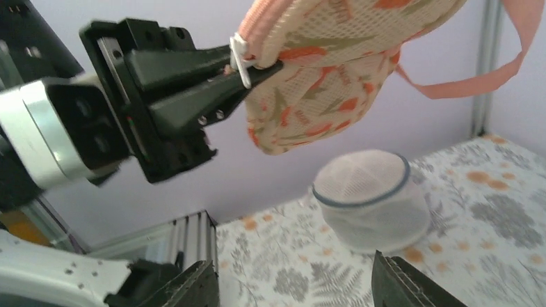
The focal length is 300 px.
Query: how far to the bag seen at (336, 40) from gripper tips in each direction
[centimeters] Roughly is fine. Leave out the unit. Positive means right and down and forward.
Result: (2, -7, 9)
